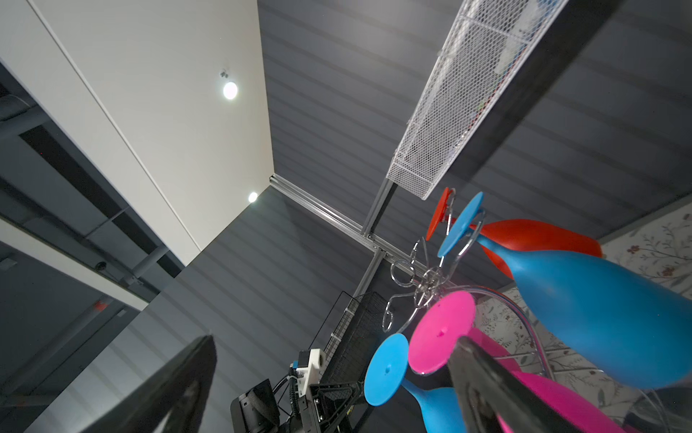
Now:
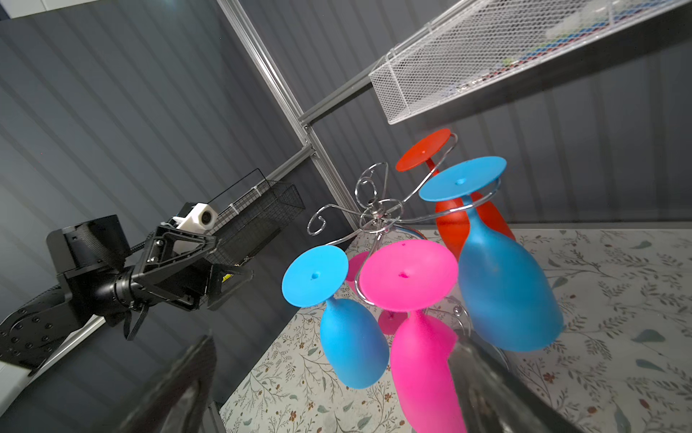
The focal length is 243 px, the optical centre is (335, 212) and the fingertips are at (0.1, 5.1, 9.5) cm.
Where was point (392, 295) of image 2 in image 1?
[431, 356]
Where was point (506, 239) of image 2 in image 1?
[547, 254]
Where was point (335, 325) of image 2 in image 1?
[434, 421]
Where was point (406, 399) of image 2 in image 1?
out of view
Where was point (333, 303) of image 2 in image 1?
[423, 396]
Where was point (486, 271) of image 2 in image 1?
[545, 296]
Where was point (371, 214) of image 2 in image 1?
[419, 289]
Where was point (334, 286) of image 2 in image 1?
[401, 373]
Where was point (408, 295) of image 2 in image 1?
[442, 351]
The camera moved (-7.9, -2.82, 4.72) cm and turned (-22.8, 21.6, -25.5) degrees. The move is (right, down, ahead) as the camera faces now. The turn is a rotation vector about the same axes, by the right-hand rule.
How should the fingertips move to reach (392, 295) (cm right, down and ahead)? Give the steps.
Match in image 1: (431, 356)
Lens distortion: small
With the camera's turn undone = (431, 356) rotated by (22.8, -21.6, 25.5) degrees = (291, 248)
Shift in x = 291 - 392 = -101 px
Pixels from centre = 291 - 335 = -44 px
Depth = (focal length * move right - pixels from centre * move ahead) / shift = (243 * (-7.9) - (-44) * 4.72) / (-101) = (-1919.7 - (-207.68)) / (-101) = -1712.02 / (-101) = 17.0 cm
Right of the camera: about 4.0 cm
Down from the camera: about 5.4 cm
Offset = (right, down, depth) - fingertips = (4.0, 5.4, 17.0) - (0.1, 5.1, 9.5) = (3.9, 0.3, 7.5) cm
Between the fingers? no
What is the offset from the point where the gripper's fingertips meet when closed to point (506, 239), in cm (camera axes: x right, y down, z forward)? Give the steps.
Match in image 1: (547, 254)
Lens distortion: small
With the camera's turn undone = (547, 254) rotated by (22.8, -21.6, 25.5) degrees = (408, 210)
Shift in x = 408 - 506 = -98 px
Pixels from centre = 408 - 335 = 73 px
Depth = (focal length * move right - pixels from centre * move ahead) / shift = (243 * (-7.9) - 73 * 4.72) / (-98) = (-1919.7 - 344.56) / (-98) = -2264.26 / (-98) = 23.1 cm
Right of the camera: about 16.4 cm
Down from the camera: about 2.4 cm
Offset = (right, down, depth) - fingertips = (16.4, 2.4, 23.1) - (0.1, 5.1, 9.5) = (16.3, -2.7, 13.6) cm
Between the fingers? no
